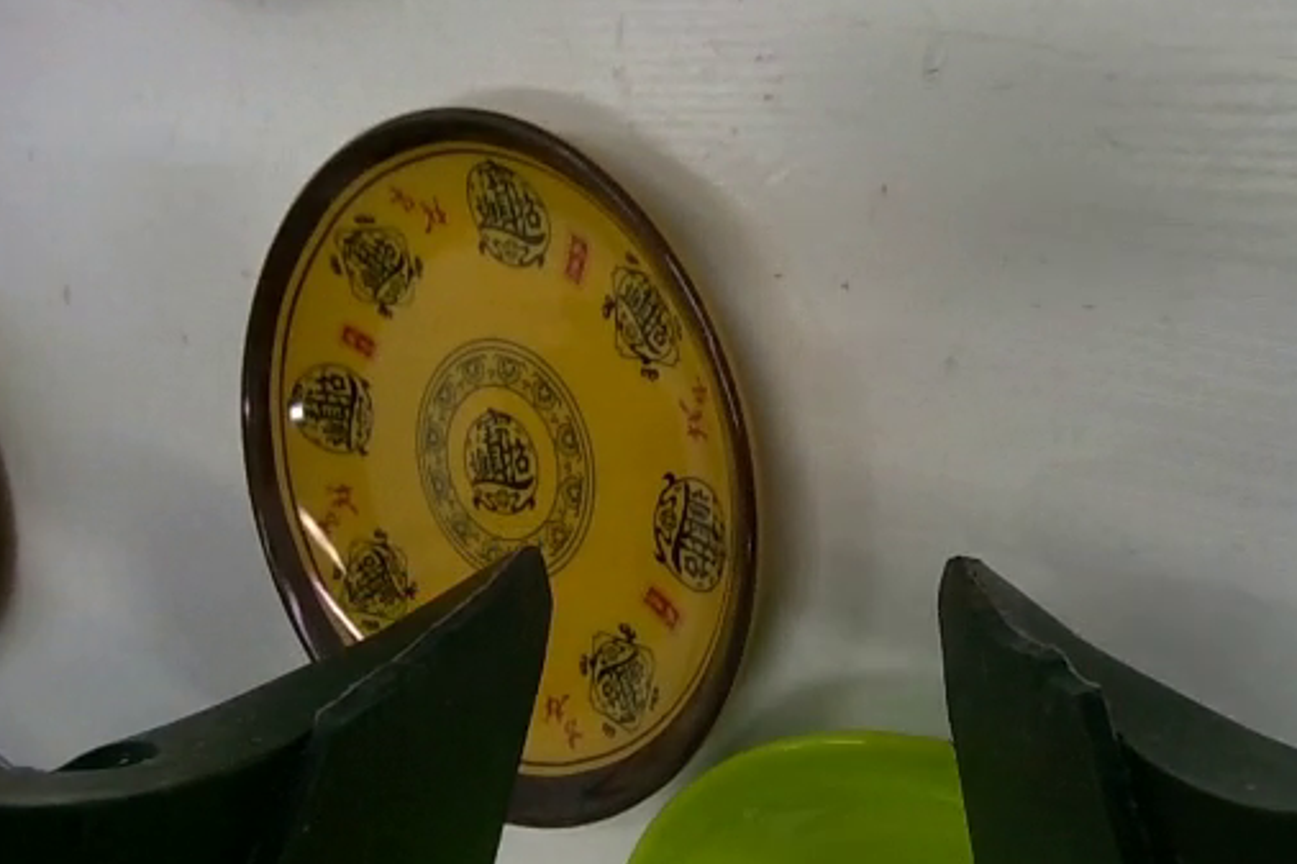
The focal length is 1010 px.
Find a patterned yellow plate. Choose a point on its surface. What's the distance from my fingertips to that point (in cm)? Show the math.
Where the fingertips would meet: at (742, 576), depth ≈ 14.9 cm
Patterned yellow plate: at (485, 370), depth ≈ 22.1 cm
Forward = object depth - fingertip depth = 22.1 - 14.9 = 7.2 cm
Right of the fingertips ≈ -6.0 cm
Down from the fingertips ≈ -3.7 cm
Total distance = √(forward² + right² + down²) = √(7.2² + (-6.0)² + (-3.7)²) = 10.1 cm
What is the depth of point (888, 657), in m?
0.18
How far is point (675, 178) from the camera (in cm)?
19.0
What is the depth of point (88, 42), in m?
0.29
